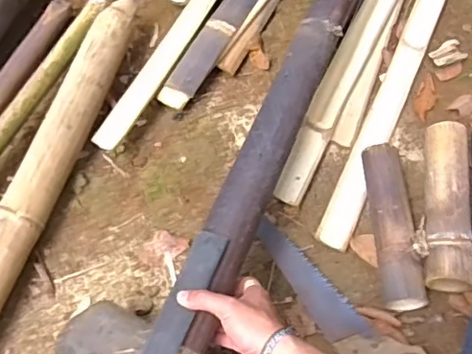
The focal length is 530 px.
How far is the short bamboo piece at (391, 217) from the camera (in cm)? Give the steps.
Edge pixels: (377, 145), (408, 311)
Actual span ≈ 24.5 cm
Apparent span = sqrt((408 - 377)^2 + (311 - 145)^2) = 169 px
Depth = focal length * actual span / apparent span = 530 * 24.5 / 169 = 76.8 cm
